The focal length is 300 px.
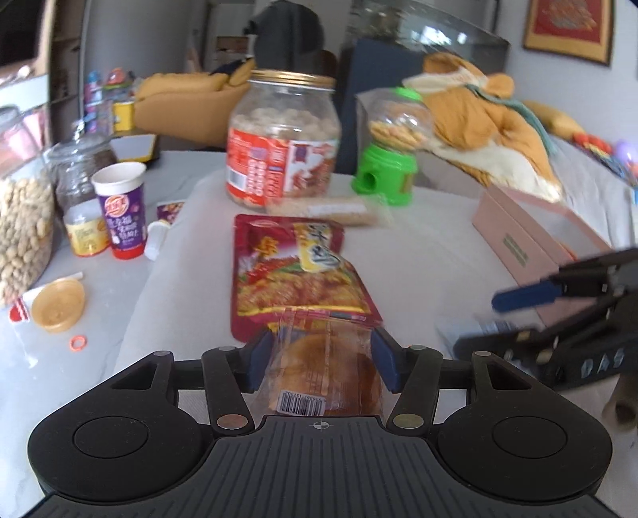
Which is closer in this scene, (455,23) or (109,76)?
(455,23)

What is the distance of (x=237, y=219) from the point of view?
0.808ft

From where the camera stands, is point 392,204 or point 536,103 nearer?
point 392,204

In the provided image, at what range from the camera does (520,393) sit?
0.062 metres

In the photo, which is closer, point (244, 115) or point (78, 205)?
point (244, 115)

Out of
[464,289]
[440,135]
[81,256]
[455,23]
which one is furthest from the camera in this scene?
[455,23]

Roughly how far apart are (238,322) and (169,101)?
4.702 feet

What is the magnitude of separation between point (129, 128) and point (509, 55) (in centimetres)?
326.5

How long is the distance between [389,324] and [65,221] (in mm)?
454

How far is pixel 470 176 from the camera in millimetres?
861

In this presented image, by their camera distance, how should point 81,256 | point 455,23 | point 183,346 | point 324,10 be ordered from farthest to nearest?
point 324,10 > point 455,23 > point 81,256 > point 183,346

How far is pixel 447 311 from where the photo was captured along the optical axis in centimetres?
21.8

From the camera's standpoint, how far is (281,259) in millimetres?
214

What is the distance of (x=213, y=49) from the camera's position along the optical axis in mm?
4520

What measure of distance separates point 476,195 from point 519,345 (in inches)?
30.02

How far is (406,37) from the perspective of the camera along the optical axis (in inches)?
50.56

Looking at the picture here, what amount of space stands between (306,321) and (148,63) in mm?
4183

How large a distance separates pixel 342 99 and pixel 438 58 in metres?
0.594

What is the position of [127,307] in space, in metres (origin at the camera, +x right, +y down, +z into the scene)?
(-0.235, 0.055, 0.307)

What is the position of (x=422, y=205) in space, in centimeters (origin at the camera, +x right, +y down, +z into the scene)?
(13.9, -7.7, 38.3)

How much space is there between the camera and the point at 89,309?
0.286 meters

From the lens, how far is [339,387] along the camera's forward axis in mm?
125

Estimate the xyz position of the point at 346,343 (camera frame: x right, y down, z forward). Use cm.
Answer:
(1.3, 3.9, 14.2)
